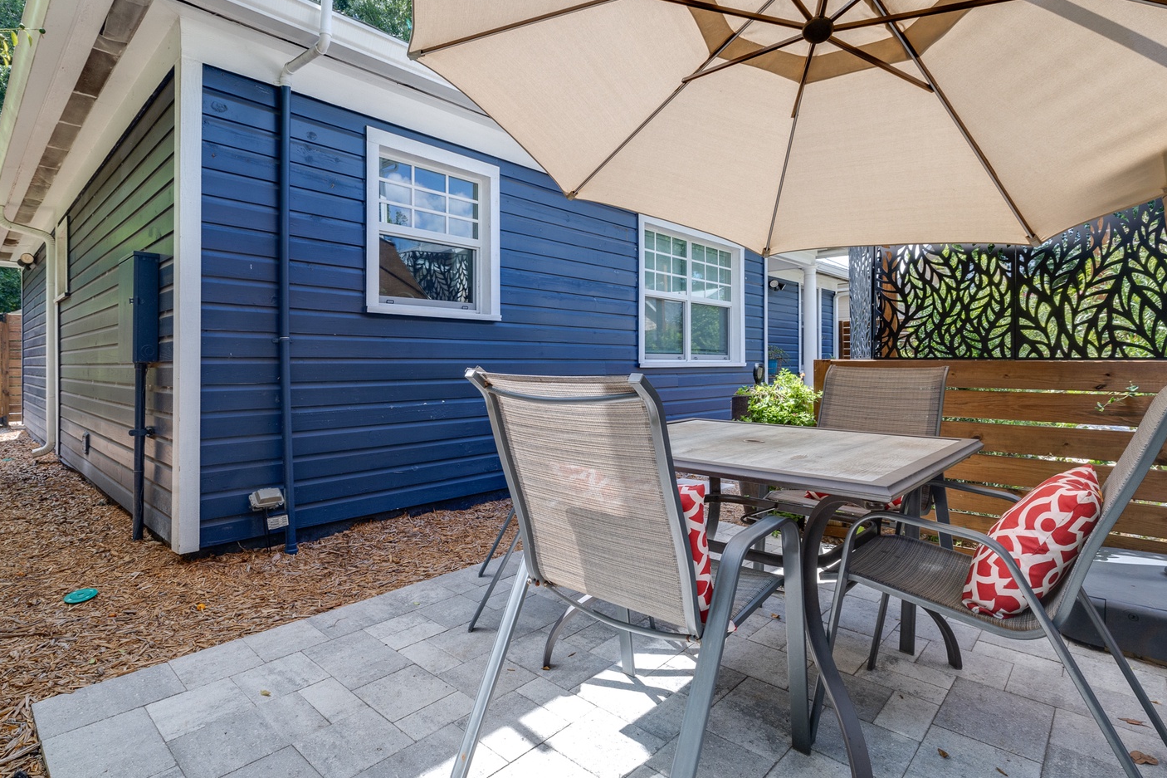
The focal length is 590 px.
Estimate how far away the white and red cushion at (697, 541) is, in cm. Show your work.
Endpoints: (681, 478), (706, 620)
Physical size ~ 34.9 cm
Size in pixels = sqrt((706 - 681)**2 + (620 - 478)**2) = 144 px
Distance from the camera = focal length * physical size / size in pixels = 590 * 34.9 / 144 = 143.0 cm
